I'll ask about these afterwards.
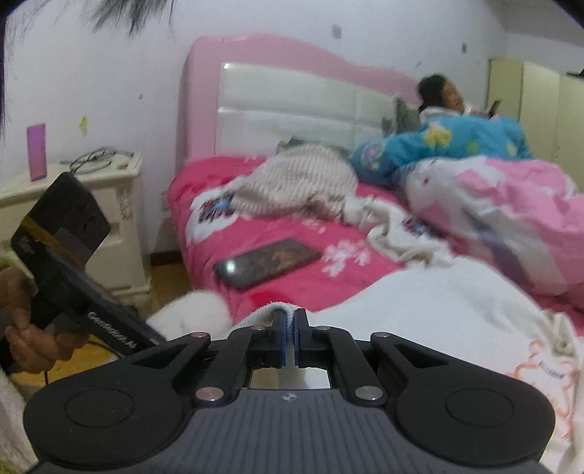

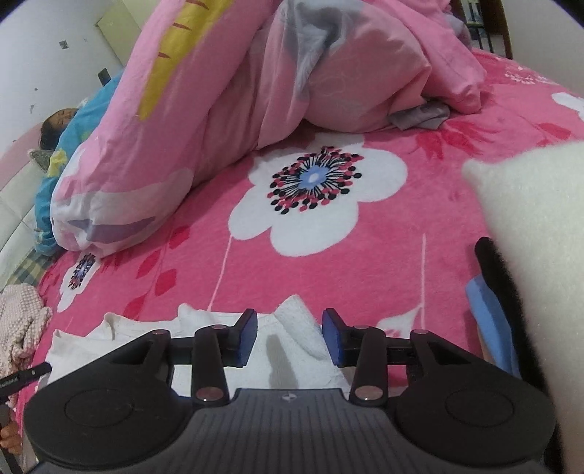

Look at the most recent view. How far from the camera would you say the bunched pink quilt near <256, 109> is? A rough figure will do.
about 37 cm

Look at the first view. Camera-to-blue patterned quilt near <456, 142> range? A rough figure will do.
about 70 cm

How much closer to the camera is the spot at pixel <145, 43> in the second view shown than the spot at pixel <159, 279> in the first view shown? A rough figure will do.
77 cm

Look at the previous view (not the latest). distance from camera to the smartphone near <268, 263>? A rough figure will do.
about 38 cm

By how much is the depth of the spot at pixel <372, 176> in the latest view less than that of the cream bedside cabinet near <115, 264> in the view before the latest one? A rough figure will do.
39 cm

